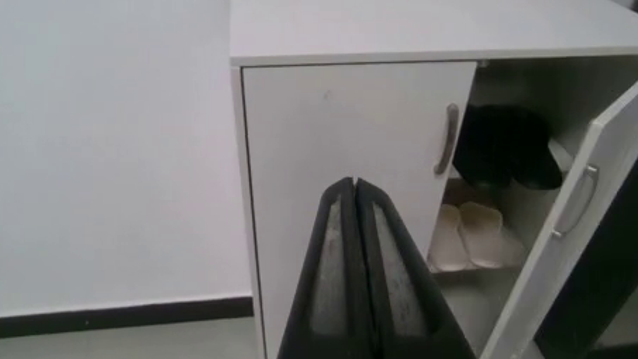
- Of the surface at column 565, row 358 and the surface at column 140, row 24, is the latter farther from the camera? Yes or no?
= No.
- Give me the depth of the surface at column 213, row 297. In centimetres, please. Just the number.
= 88.1
- Check if the surface at column 209, row 93 is closer to camera than the surface at column 64, row 355. Yes or no?
= Yes.
- Okay, the surface at column 61, row 317 versus the surface at column 518, row 33: which one's closer to the camera?
= surface at column 518, row 33
- From the surface at column 565, row 358, how far is the surface at column 213, row 297, in centimetres? Just the number.
= 64.9
